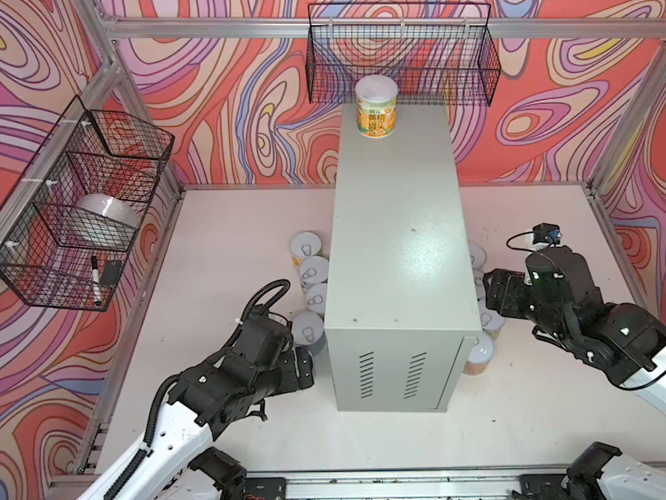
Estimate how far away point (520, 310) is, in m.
0.660
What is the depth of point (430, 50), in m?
1.003
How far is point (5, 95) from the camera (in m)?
0.690
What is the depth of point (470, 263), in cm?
65.2
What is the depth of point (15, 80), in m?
0.706
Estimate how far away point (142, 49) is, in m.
0.967
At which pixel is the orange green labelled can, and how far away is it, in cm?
(478, 363), 85.2 cm
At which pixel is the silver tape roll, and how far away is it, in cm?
(103, 219), 71.5 cm
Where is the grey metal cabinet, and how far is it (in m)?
(402, 317), 0.588 m
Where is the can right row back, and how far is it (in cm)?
(478, 257), 101.4 cm
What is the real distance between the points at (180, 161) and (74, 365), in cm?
57.6
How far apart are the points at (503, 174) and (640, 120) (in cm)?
35.5
